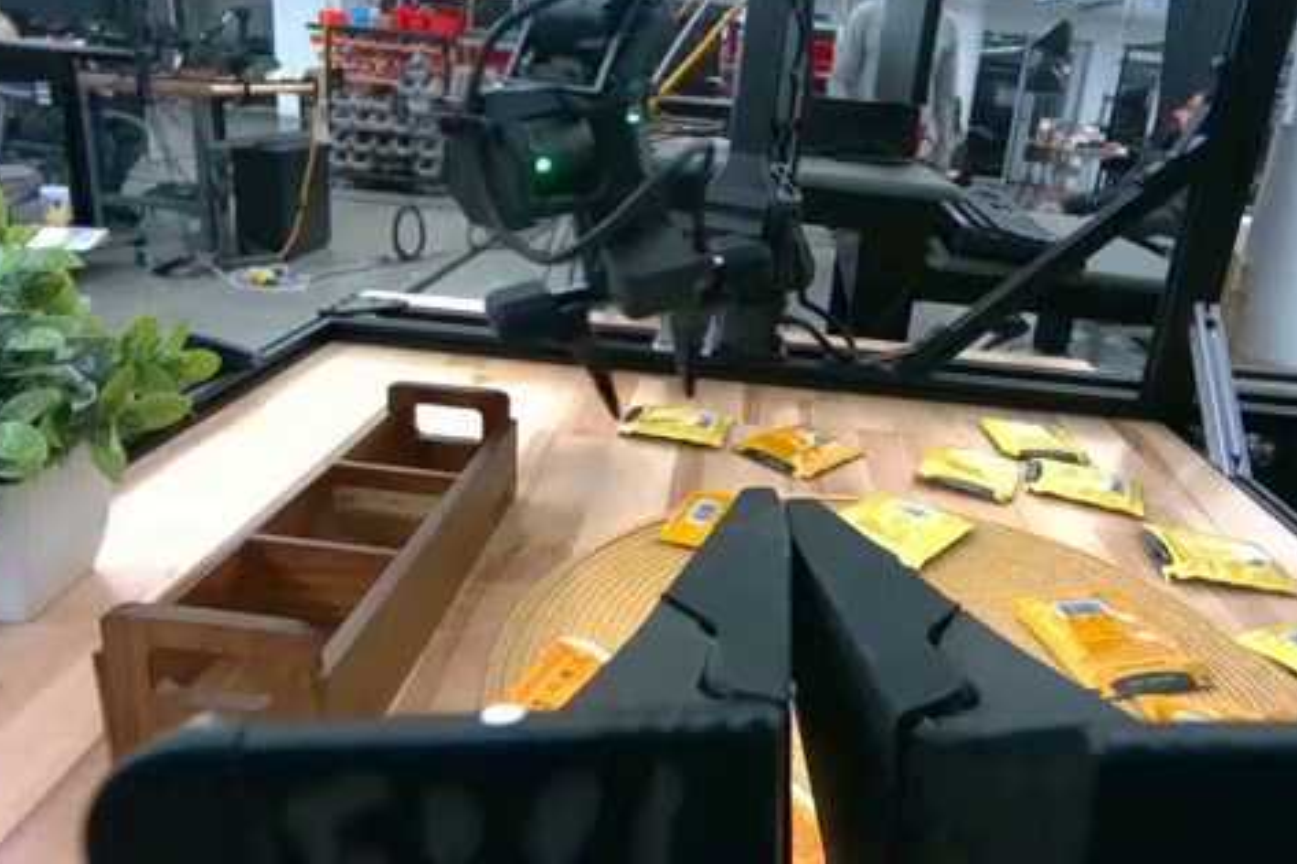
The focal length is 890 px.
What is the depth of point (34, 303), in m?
0.407
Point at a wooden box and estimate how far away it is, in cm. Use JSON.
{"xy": [286, 632], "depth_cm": 29.8}
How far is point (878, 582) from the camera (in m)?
0.080
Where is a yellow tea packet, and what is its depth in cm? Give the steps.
Pixel: (1194, 558)
Edge pixels: (1149, 549), (1280, 567)
Span in the image = √((1280 − 1149)² + (567 − 549)²) = 132 px
Actual span ≈ 7.8 cm
Distance from the camera = focal length × actual span / span in the image = 890 × 7.8 / 132 = 52.6 cm
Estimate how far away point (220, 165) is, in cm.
367.8
